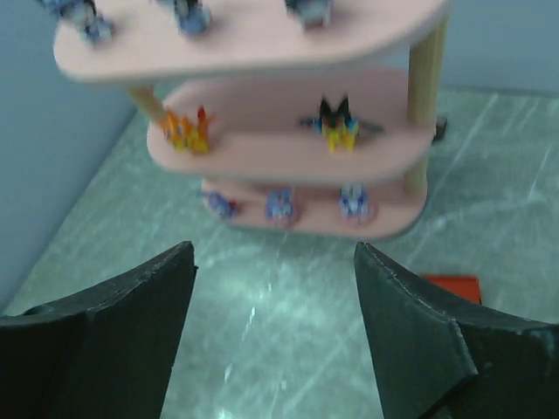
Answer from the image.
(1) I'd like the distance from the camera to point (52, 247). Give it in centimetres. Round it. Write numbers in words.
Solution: Seventy-two centimetres
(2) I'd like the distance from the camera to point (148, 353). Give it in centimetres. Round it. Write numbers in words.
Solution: Ten centimetres
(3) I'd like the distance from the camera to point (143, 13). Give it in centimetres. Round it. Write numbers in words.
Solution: Thirty-three centimetres
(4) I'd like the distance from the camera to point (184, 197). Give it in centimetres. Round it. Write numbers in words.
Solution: Sixty-nine centimetres
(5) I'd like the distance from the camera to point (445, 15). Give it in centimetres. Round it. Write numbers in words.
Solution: Twenty-four centimetres
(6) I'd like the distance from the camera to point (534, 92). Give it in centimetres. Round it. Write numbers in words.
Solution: Fifty-eight centimetres
